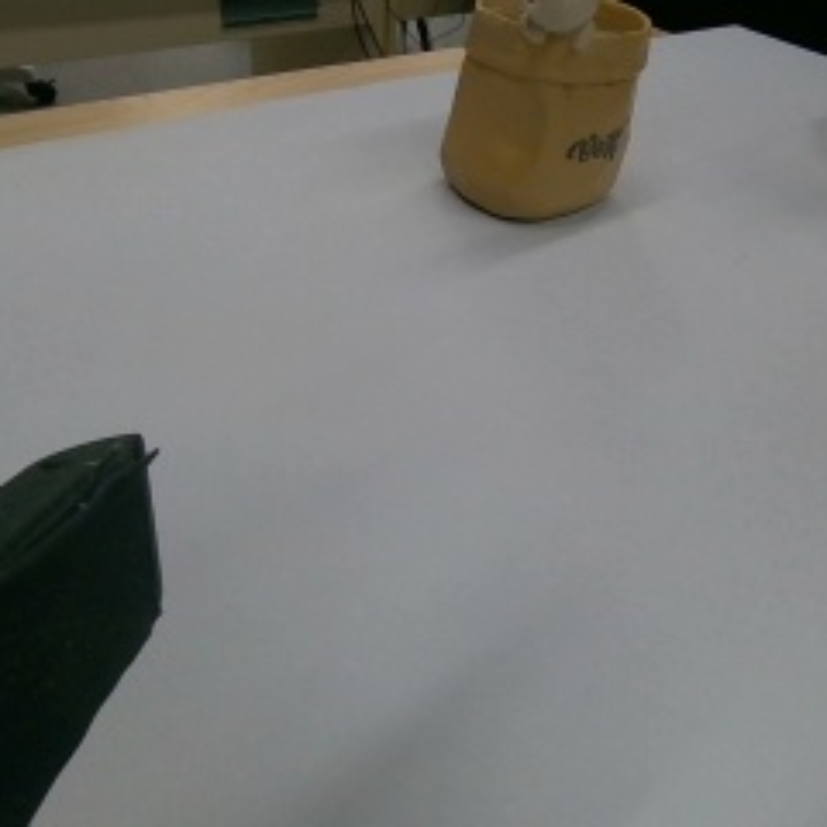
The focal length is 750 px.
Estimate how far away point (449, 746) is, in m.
0.153
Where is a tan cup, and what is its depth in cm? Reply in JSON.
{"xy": [535, 136], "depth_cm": 30.3}
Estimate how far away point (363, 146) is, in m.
0.381
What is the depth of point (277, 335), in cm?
25.4
